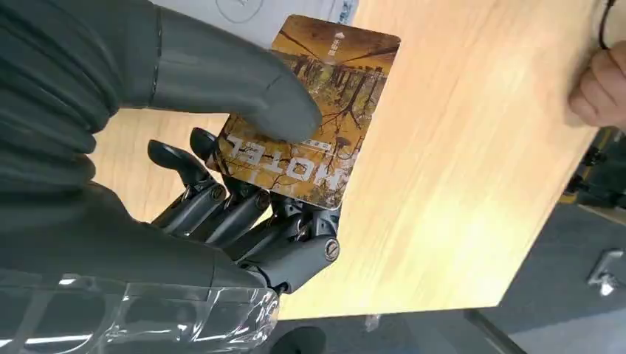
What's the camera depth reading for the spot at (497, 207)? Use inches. 15.3 inches
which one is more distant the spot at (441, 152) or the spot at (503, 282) The spot at (503, 282)
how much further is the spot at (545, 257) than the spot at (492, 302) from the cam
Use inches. 65.5 inches
